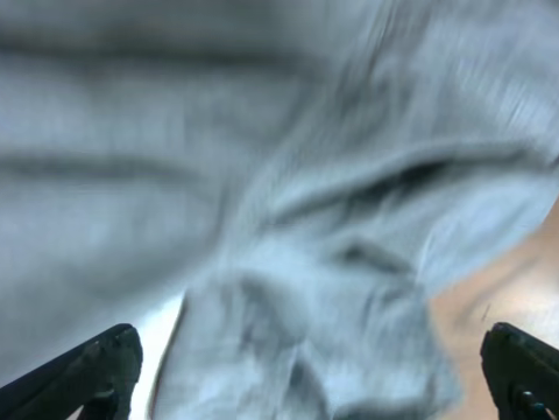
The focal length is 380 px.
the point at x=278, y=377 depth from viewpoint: 0.295 m
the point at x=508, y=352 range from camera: 0.080 m
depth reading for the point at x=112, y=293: 0.254 m
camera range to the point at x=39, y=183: 0.234 m
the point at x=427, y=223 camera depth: 0.314 m
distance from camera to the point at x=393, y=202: 0.302 m
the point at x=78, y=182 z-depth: 0.240 m
